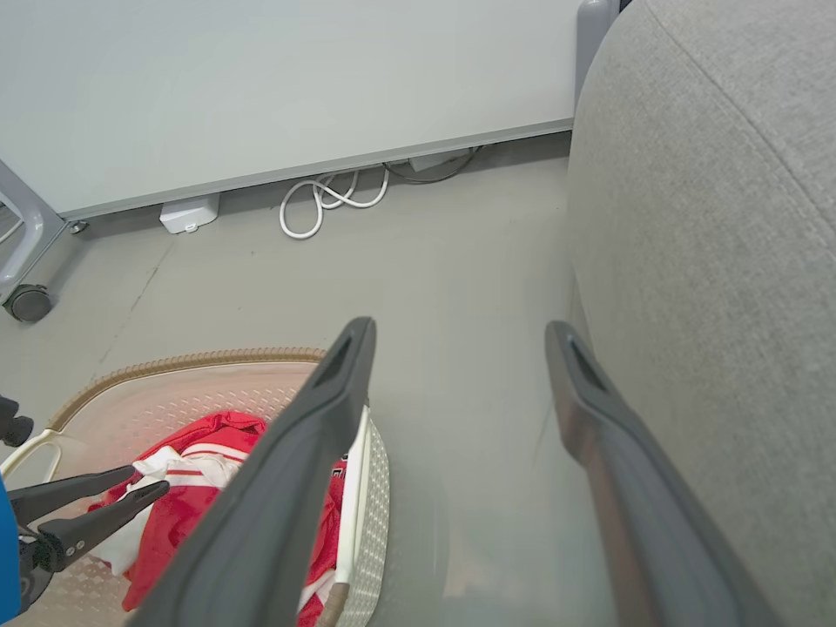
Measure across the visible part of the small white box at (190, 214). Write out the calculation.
True size ≈ 10.1 cm
Edges: (160, 221), (218, 209)
Apparent size = sqrt((218 - 160)^2 + (221 - 209)^2) = 59 px
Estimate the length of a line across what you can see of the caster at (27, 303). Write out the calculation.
True size ≈ 6.6 cm
Edges: (14, 318), (44, 287)
Apparent size = sqrt((44 - 14)^2 + (318 - 287)^2) = 43 px
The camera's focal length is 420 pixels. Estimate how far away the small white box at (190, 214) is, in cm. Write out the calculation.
Depth = focal length * true size / apparent size = 420 * 10.1 / 59 = 71.9 cm
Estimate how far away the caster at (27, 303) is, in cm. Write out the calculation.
Depth = focal length * true size / apparent size = 420 * 6.6 / 43 = 64.5 cm
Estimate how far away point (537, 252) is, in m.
0.608
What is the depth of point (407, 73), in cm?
59.5
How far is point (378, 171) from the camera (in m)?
0.784
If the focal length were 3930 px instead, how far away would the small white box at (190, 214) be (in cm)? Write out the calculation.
Depth = focal length * true size / apparent size = 3930 * 10.1 / 59 = 672.8 cm
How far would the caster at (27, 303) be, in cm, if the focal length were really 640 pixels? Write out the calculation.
Depth = focal length * true size / apparent size = 640 * 6.6 / 43 = 98.2 cm
